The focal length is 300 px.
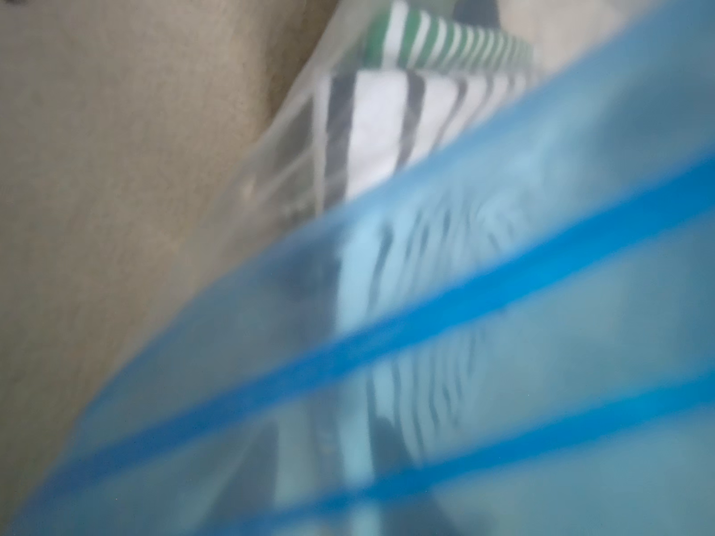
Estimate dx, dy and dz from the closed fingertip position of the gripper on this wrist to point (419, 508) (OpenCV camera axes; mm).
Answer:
(23, 0, -29)

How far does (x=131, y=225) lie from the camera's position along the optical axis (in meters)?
0.058

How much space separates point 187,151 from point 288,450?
6.6 centimetres

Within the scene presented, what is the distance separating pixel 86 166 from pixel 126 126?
11 mm

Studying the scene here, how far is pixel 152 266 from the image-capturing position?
6.3 centimetres

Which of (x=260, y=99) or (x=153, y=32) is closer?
(x=153, y=32)

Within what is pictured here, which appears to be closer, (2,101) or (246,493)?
(2,101)

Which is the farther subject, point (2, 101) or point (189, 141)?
point (189, 141)

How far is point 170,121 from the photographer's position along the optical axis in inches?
2.44

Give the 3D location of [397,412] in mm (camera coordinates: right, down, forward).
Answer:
(11, 39, 88)

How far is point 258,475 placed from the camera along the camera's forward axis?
67mm

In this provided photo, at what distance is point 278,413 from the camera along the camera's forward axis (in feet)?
0.203

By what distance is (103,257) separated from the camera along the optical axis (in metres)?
0.055

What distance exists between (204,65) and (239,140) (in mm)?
17

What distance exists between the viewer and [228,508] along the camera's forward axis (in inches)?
2.29

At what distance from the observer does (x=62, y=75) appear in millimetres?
48

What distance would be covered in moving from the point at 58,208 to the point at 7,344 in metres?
0.023

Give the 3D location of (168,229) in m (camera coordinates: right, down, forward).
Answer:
(-0.044, -0.008, 0.065)

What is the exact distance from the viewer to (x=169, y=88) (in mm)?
61

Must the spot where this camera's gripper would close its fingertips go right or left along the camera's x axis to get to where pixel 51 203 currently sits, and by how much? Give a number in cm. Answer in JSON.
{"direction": "left", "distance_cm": 4.5}

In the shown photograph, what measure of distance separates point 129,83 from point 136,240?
0.097 feet

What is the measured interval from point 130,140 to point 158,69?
0.016 metres

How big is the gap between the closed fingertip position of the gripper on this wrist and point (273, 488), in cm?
3.3

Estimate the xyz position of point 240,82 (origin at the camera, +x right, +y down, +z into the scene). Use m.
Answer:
(-0.030, -0.044, 0.073)
